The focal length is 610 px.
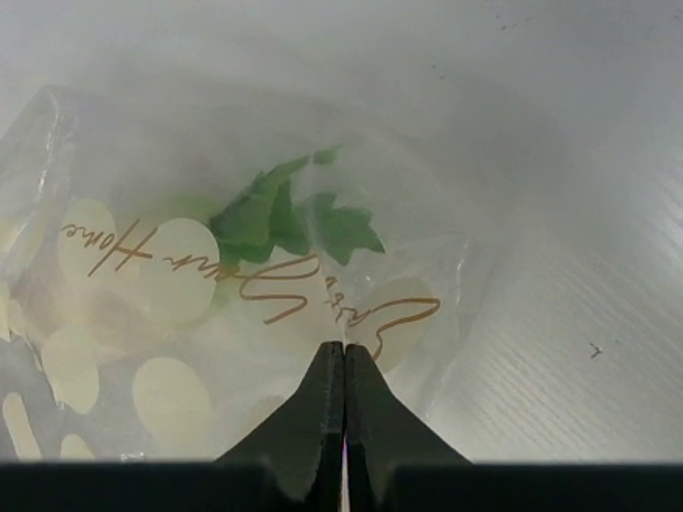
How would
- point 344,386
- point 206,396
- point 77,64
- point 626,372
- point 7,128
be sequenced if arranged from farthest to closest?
1. point 7,128
2. point 77,64
3. point 626,372
4. point 206,396
5. point 344,386

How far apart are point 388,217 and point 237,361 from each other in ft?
0.25

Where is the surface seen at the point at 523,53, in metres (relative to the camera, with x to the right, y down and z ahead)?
(0.057, -0.063, 0.192)

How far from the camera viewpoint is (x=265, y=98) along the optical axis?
0.23 m

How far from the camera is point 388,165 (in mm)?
219

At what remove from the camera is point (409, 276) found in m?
0.20

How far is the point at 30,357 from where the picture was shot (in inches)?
7.82

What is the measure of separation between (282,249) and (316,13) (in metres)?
0.09

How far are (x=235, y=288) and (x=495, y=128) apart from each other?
0.324 feet

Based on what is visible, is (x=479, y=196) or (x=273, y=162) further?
(x=273, y=162)

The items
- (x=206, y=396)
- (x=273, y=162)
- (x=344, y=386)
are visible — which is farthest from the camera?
(x=273, y=162)

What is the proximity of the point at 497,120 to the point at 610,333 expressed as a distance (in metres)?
0.08

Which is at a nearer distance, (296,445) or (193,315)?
(296,445)

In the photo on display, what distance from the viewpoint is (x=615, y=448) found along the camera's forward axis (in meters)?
0.20

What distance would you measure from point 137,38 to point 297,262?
133 millimetres

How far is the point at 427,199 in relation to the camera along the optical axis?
21.5cm

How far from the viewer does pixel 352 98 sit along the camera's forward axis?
22.0 cm

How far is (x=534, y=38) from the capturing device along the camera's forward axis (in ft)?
0.62

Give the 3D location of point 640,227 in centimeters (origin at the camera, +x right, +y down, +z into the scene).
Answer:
(9.3, -0.9, 18.7)

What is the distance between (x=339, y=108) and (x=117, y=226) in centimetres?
8.8

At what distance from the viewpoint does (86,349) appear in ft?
0.61

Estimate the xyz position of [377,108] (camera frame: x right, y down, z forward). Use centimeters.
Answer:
(1.3, -5.2, 21.6)
